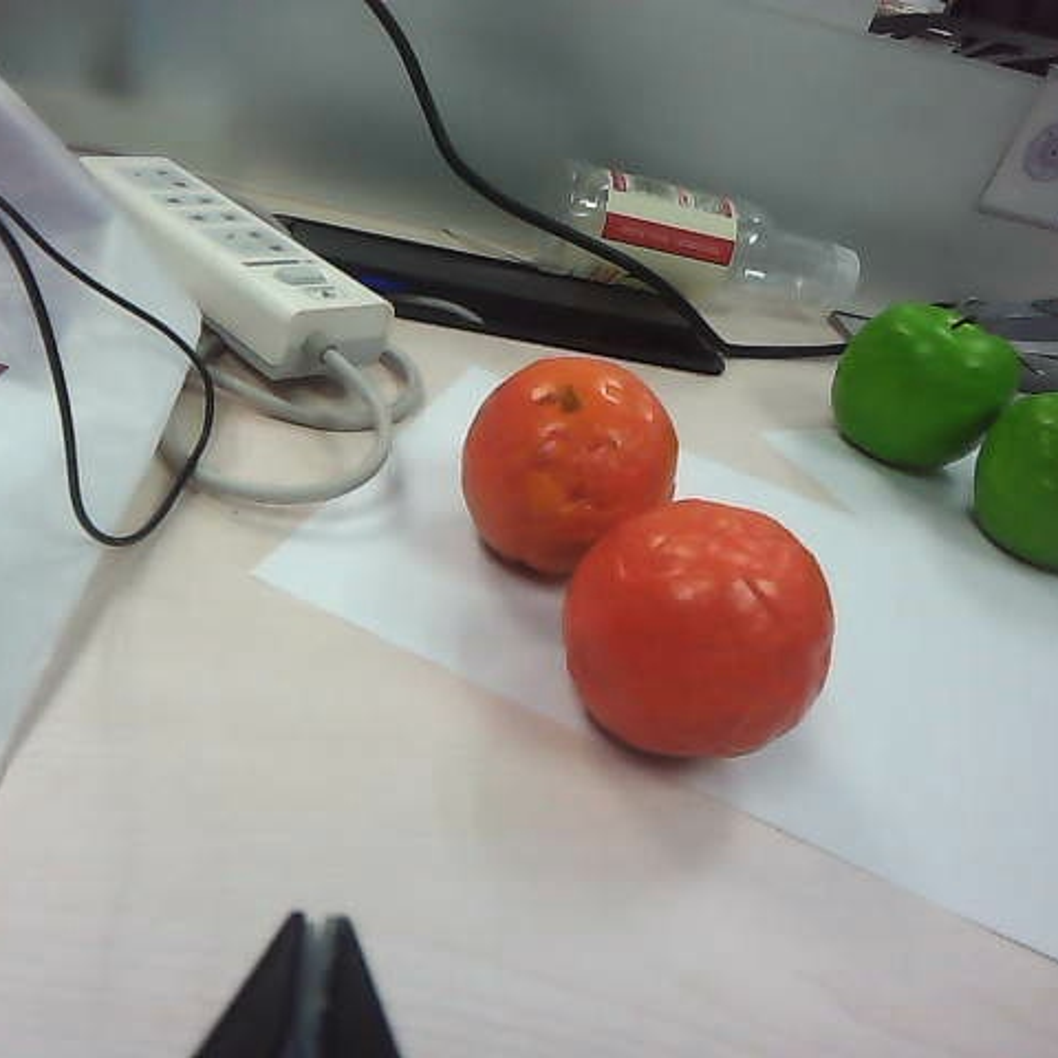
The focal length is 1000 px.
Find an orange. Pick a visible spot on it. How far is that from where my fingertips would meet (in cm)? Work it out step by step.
Where the fingertips would meet: at (318, 933), depth: about 9.5 cm
Orange: at (569, 446), depth: about 33.1 cm
Ahead = object depth - fingertip depth = 33.1 - 9.5 = 23.6 cm
Right of the fingertips: about 6.0 cm
Down from the fingertips: about -6.6 cm
Straight-line distance = sqrt(ahead^2 + right^2 + down^2) = sqrt(23.6^2 + 6.0^2 + (-6.6)^2) = 25.2 cm
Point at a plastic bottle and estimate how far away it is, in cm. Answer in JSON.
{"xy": [713, 243], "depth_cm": 59.7}
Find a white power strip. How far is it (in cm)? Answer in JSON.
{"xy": [276, 298], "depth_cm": 41.2}
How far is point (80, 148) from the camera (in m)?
0.62
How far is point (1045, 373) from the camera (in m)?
0.64
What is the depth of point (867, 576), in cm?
41.9
